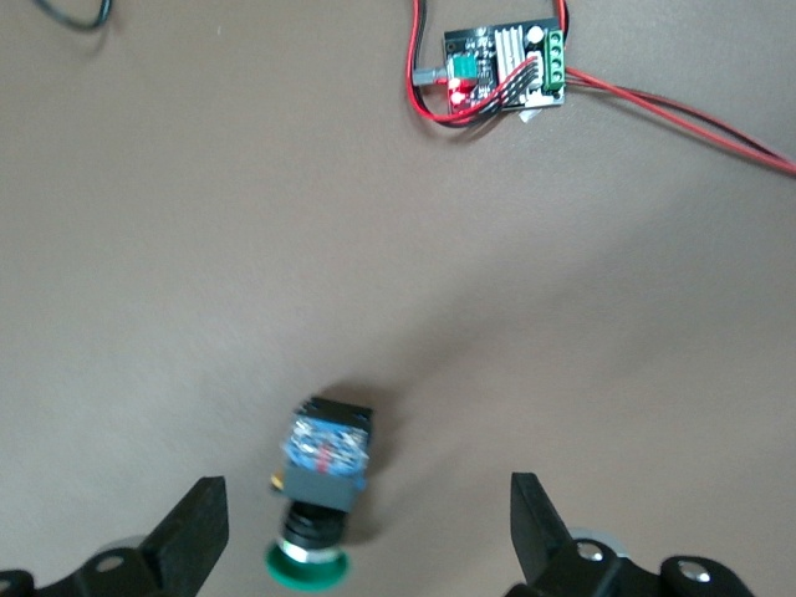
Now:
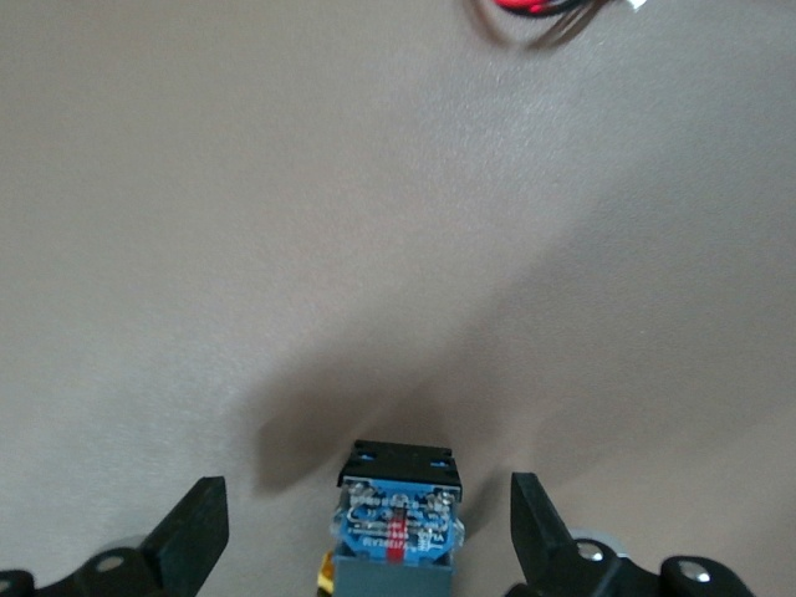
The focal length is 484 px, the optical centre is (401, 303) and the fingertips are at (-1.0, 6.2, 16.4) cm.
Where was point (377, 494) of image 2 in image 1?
[313, 428]
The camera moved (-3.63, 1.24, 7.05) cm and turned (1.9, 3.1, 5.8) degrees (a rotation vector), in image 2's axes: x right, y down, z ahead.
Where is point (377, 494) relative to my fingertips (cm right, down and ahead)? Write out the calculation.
In image 1: (313, 428)
Lens distortion: small
Corrected for the turn = (313, 428) rotated by (-1.9, -3.1, -5.8) degrees = (299, 457)
Shift in x = 299 - 377 = -78 px
Pixels from centre = 299 - 401 = -102 px
Depth = (focal length · move right - pixels from centre · move ahead) / shift = (484 · (-3.63) - (-102) · 7.05) / (-78) = (-1756.92 - (-719.1)) / (-78) = -1037.82 / (-78) = 13.3 cm
Right of the camera = (x - centre x) · depth / focal length = (377 - 401) · 13.3 / 484 = -0.7 cm
Down from the camera = (y - centre y) · depth / focal length = (494 - 303) · 13.3 / 484 = 5.2 cm
From the fingertips = (right, down, depth) - fingertips = (-0.7, 5.2, 13.3) - (-1.0, 6.2, 16.4) = (0.3, -1.0, -3.1) cm
Is that point where the fingertips would close? maybe
